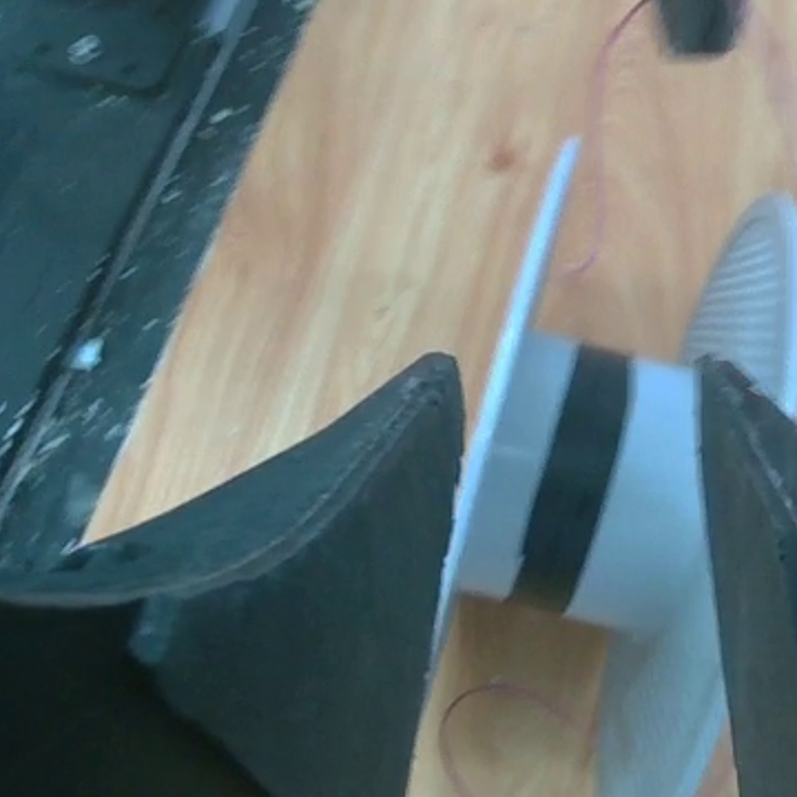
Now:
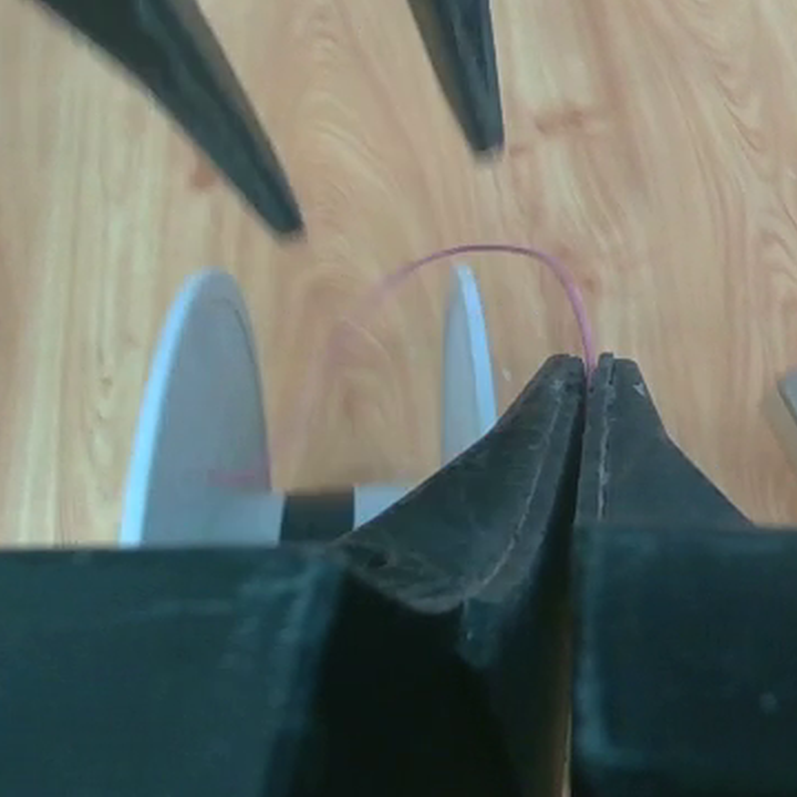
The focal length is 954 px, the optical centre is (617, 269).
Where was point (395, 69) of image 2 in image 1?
[686, 111]
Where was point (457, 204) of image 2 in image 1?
[711, 247]
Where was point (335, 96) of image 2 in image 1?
[629, 120]
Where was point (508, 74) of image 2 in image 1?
[785, 141]
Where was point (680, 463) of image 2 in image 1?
on the gripper
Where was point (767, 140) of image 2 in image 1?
out of view
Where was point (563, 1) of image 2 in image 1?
out of view
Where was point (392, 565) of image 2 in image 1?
on the gripper
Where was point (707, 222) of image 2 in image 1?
out of view
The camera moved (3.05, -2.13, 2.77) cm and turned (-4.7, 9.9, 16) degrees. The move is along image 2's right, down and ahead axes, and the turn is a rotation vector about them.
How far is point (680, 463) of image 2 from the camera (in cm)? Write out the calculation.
Same point in image 1: it moves with the camera, so can't triangulate
Estimated depth ~ 9.9 cm
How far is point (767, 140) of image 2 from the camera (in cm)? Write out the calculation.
Same point in image 1: out of view, so can't triangulate
Estimated depth ~ 49.2 cm
